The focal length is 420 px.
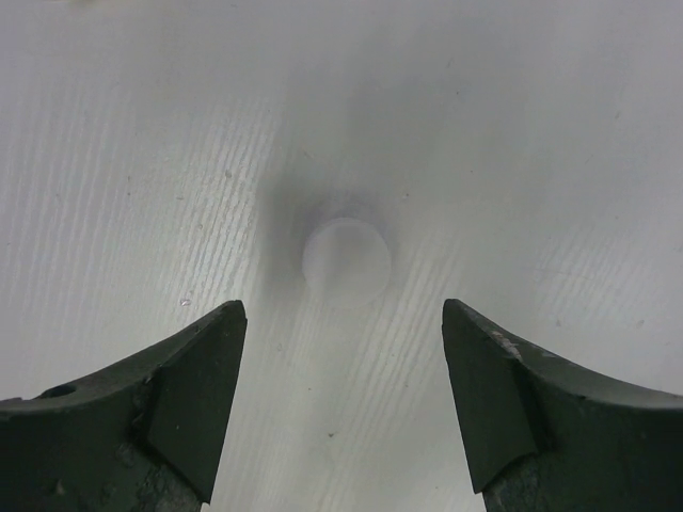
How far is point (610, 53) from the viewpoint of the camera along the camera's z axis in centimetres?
17.8

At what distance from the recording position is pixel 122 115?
17.2cm

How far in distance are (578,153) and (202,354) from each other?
17.9 centimetres

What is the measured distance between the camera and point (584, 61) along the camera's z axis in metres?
0.178

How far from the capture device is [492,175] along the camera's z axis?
7.38 inches

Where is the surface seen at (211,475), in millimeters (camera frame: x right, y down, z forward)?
(-37, 60, 113)

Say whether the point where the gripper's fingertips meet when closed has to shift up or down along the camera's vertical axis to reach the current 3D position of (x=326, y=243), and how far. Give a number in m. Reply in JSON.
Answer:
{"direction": "up", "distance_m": 0.024}

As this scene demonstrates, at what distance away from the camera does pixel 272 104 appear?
17.5 centimetres

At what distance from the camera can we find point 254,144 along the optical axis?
7.02 inches

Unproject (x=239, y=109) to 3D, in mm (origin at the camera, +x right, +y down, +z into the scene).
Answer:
(-46, -61, 175)

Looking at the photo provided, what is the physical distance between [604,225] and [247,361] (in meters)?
0.184

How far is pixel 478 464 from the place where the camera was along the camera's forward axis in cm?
10.9

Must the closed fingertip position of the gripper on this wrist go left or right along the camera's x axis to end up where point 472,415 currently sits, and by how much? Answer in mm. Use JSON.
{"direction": "right", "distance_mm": 36}

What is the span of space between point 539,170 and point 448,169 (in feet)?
0.138

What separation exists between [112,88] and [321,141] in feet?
0.290

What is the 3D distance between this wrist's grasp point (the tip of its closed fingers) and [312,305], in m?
0.051

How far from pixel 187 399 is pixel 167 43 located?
0.469 feet

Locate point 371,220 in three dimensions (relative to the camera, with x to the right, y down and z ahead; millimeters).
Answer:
(11, -16, 189)

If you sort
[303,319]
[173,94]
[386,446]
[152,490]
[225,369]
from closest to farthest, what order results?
[152,490]
[225,369]
[173,94]
[303,319]
[386,446]

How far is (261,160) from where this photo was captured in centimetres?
18.0

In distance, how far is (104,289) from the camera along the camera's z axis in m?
0.190

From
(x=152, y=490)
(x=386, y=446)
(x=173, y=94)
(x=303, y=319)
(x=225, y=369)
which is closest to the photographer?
(x=152, y=490)

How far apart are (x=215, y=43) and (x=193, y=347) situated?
0.129m

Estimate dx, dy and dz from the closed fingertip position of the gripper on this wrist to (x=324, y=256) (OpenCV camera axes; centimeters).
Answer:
(-0.8, -1.9, 4.3)

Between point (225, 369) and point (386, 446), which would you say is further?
point (386, 446)

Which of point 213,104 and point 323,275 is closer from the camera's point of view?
point 213,104

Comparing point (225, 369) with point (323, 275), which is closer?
point (225, 369)
